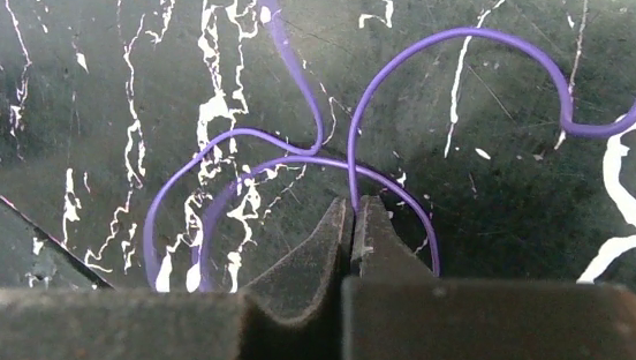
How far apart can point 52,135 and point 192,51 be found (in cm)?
10.1

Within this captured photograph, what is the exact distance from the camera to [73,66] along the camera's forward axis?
0.718 feet

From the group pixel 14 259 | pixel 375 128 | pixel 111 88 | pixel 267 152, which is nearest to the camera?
pixel 375 128

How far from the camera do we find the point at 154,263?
223mm

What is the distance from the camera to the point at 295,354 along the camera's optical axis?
5.0 cm

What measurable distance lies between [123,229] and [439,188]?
0.149 m

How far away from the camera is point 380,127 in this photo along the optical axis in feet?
0.472

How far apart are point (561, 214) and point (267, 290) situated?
0.080 meters

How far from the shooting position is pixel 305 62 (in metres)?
0.153

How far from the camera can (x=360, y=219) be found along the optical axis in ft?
0.408

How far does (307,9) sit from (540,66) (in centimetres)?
7.0

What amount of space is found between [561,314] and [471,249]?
110 millimetres

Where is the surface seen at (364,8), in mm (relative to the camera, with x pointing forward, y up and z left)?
(137, 48, -13)

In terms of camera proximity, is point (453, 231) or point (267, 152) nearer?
point (453, 231)

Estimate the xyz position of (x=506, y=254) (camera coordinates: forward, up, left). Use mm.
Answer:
(132, -20, -51)

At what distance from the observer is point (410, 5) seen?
0.129 metres

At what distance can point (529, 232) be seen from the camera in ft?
0.417

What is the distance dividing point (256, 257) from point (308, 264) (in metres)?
0.098

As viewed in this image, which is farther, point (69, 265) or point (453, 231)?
point (69, 265)

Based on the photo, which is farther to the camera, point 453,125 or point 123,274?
point 123,274

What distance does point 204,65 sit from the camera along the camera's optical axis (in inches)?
6.96

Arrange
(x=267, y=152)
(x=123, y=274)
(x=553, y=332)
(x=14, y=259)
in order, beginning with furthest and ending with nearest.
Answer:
1. (x=14, y=259)
2. (x=123, y=274)
3. (x=267, y=152)
4. (x=553, y=332)

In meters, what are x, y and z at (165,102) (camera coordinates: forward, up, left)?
(0.193, 0.029, 0.056)
